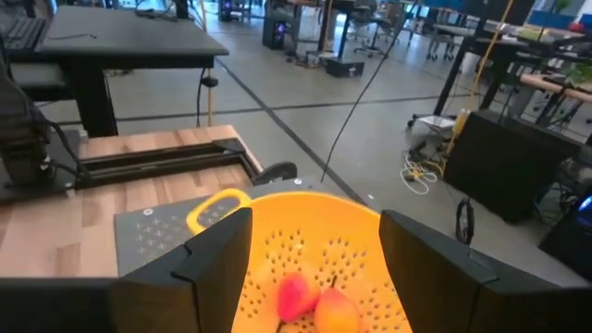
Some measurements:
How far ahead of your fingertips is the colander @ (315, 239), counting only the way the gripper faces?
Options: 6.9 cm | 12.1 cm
12.1 cm
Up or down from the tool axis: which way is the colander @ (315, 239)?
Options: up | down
down
